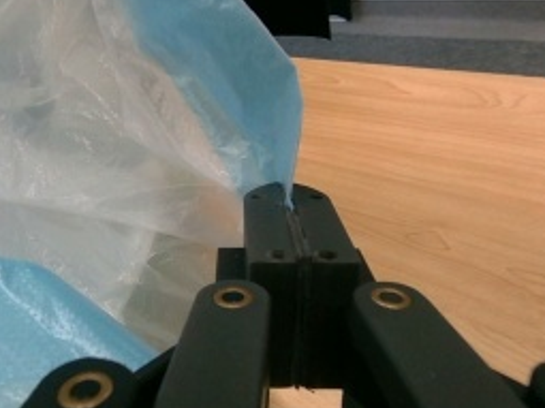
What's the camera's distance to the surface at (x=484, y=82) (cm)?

45

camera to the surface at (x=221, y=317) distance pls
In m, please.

0.07

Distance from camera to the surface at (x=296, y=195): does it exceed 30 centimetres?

No.

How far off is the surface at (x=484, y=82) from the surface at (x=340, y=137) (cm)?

14

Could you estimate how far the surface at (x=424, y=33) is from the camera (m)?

1.72

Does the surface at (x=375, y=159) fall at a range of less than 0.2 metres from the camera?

No.

